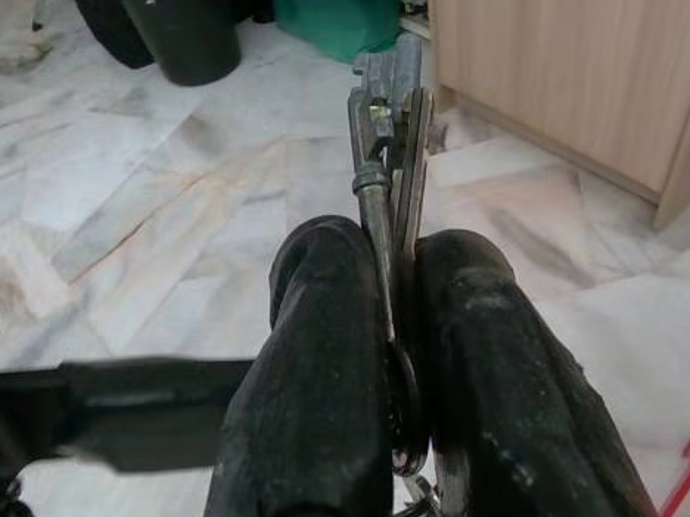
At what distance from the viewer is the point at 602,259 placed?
1.07m

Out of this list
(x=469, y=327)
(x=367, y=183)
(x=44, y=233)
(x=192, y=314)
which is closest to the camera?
(x=469, y=327)

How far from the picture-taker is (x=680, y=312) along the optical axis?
98.4 cm

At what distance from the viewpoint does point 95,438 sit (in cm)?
18.0

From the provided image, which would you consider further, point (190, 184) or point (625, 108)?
point (190, 184)

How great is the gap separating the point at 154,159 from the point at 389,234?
148.6 centimetres

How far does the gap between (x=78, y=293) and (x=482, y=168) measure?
2.884 feet

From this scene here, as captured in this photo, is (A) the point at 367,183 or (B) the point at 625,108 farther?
(B) the point at 625,108

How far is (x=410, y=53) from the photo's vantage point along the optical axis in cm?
12.3

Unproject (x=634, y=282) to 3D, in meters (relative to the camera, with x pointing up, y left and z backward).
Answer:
(-0.042, -0.516, -1.035)

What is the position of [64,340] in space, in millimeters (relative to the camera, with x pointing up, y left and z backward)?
(-157, 536, -1178)

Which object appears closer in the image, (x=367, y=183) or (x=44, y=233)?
(x=367, y=183)

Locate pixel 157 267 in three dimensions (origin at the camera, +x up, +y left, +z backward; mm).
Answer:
(-17, 387, -1257)

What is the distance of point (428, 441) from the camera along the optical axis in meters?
0.07

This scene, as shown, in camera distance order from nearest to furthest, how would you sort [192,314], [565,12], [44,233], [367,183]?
1. [367,183]
2. [565,12]
3. [192,314]
4. [44,233]

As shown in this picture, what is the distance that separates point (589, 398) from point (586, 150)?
1.16 meters

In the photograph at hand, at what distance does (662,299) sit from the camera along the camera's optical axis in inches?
39.49

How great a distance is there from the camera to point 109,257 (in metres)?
1.30

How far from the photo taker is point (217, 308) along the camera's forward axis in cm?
115.8

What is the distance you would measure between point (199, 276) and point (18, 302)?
0.38 meters

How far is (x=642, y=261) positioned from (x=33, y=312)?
46.66 inches

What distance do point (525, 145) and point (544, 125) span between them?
0.13 m

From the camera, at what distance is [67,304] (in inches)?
48.67
